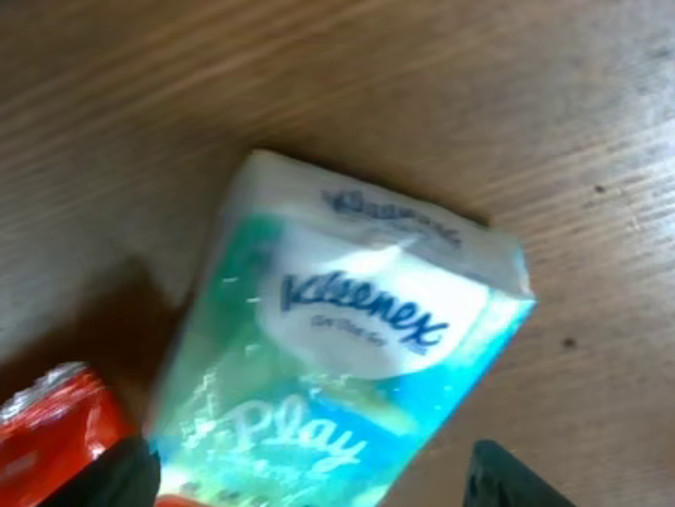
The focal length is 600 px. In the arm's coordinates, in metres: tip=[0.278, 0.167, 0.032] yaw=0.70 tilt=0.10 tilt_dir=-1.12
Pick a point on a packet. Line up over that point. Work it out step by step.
Packet: at (362, 305)
Going straight down, the gripper lands at: (307, 404)
Error right in the image ≈ 0.008 m
Error up in the image ≈ 0.021 m
Image right, in the arm's axes = (cos(yaw), sin(yaw)) = (cos(0.70), sin(0.70)) = (0.765, 0.644)
Image up, in the arm's axes = (-sin(yaw), cos(yaw)) = (-0.644, 0.765)
Move = error right × image right + error up × image up = 0.008 × (0.765, 0.644) + 0.021 × (-0.644, 0.765) = (-0.007, 0.021) m
Goal = tip + move = (0.278, 0.167) + (-0.007, 0.021) = (0.271, 0.188) m
Distance to move = √((-0.007)² + 0.021²) = 0.022 m
Lined up already (within 0.02 m)? 0.022 ≥ 0.02, so no
